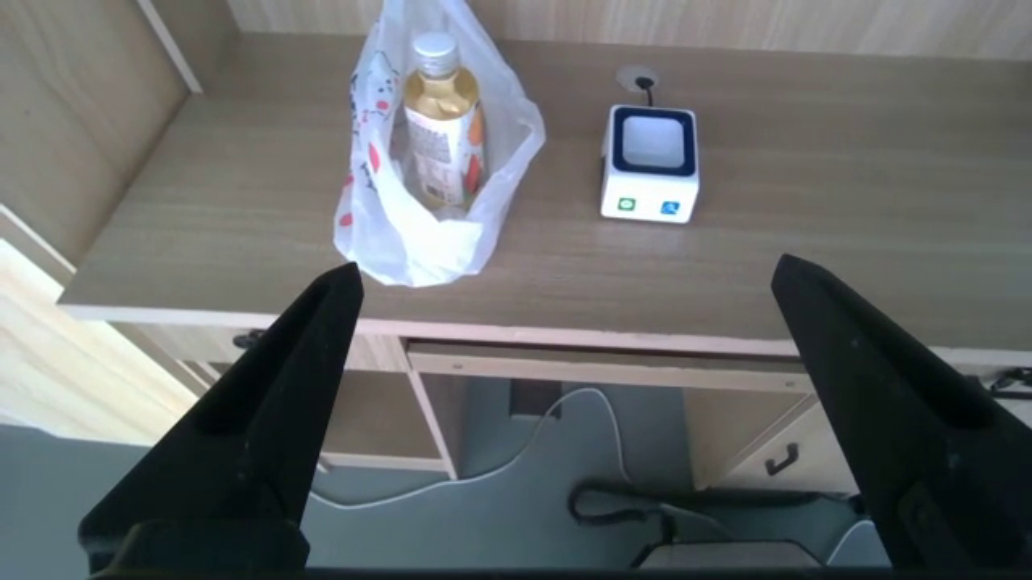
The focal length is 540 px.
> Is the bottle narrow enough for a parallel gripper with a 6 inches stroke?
yes
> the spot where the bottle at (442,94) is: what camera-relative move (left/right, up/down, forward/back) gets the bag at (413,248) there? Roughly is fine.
right 1 inch, up 5 inches and back 0 inches
